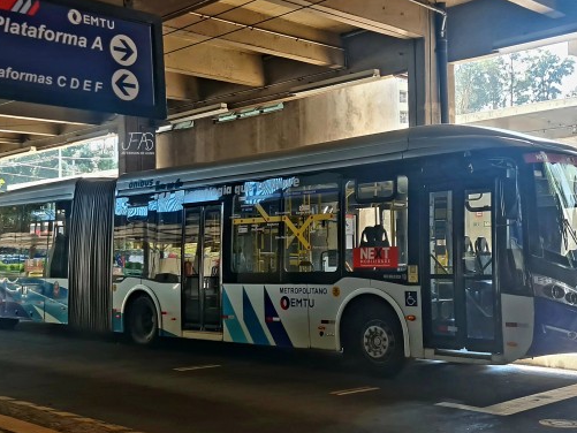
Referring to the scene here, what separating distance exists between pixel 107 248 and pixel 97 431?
8.60m

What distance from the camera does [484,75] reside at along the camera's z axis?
4381cm

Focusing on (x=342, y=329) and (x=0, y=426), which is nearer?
(x=0, y=426)

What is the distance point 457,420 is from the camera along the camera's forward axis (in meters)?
7.92

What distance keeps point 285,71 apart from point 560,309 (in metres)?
13.7

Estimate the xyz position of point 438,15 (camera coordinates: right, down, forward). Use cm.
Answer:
(348, -467, 1667)

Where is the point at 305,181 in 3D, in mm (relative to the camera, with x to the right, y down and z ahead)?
(282, -574, 11739)

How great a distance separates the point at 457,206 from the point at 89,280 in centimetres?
923

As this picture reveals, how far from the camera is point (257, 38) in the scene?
17988mm

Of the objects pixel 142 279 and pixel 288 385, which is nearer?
pixel 288 385

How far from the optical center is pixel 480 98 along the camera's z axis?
143 ft

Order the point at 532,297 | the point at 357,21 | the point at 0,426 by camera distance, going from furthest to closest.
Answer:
the point at 357,21 → the point at 532,297 → the point at 0,426

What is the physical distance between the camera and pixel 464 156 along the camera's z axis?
9805mm

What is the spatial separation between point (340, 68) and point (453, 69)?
10.6 feet

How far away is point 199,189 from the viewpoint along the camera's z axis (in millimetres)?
13608

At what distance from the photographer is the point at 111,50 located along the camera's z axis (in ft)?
27.8

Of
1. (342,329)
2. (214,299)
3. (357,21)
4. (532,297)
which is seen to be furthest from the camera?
(357,21)

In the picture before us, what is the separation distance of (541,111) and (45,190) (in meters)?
17.6

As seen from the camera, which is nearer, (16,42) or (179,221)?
(16,42)

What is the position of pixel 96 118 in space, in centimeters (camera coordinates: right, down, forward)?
(-668, -342, 2497)

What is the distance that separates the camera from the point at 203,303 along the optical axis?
1334 centimetres

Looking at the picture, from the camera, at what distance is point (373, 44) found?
18345mm

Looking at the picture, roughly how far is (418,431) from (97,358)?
24.6 feet
